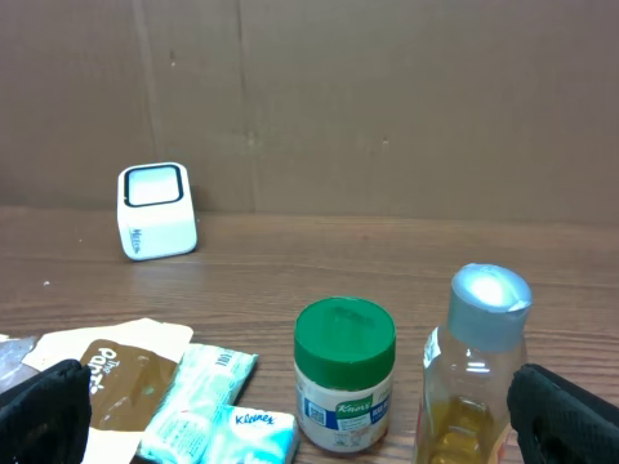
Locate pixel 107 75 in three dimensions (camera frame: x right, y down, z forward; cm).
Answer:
(-29.0, -22.5, 59.8)

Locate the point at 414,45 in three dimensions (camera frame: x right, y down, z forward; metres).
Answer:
(0.133, -0.236, 0.525)

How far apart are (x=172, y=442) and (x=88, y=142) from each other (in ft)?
1.778

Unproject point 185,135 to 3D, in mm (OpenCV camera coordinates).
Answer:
(-185, -143, 621)

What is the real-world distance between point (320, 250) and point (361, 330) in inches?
10.98

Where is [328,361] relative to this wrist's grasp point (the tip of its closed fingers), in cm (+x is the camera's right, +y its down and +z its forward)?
(1.1, 4.1, 14.9)

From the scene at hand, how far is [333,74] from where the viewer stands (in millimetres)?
554

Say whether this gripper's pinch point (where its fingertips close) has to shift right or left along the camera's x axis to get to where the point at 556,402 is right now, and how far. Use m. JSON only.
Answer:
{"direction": "right", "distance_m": 0.046}

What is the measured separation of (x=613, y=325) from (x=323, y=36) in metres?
0.458

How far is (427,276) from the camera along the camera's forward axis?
477 millimetres

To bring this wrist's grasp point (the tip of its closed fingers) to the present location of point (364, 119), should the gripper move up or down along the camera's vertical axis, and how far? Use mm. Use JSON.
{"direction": "up", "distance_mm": 189}

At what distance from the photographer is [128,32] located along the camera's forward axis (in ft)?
1.866

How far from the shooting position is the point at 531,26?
497 millimetres

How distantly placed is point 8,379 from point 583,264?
0.578 m

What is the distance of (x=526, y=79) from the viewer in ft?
1.715

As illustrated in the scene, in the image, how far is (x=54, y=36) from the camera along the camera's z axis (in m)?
0.585

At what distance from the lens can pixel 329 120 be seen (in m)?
0.581

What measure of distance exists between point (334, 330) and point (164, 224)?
0.328 meters

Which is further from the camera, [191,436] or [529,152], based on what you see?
[529,152]

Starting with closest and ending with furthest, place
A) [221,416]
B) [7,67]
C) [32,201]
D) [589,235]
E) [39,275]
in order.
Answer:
1. [221,416]
2. [39,275]
3. [589,235]
4. [7,67]
5. [32,201]

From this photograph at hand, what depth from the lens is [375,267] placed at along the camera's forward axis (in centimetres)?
49.8

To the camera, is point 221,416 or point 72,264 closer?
point 221,416

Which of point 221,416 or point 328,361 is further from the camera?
point 221,416

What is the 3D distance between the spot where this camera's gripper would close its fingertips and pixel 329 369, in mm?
158

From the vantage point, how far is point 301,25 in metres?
0.534

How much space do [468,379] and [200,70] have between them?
1.766 ft

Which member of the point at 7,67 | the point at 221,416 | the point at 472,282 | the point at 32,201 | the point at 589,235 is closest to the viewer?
the point at 472,282
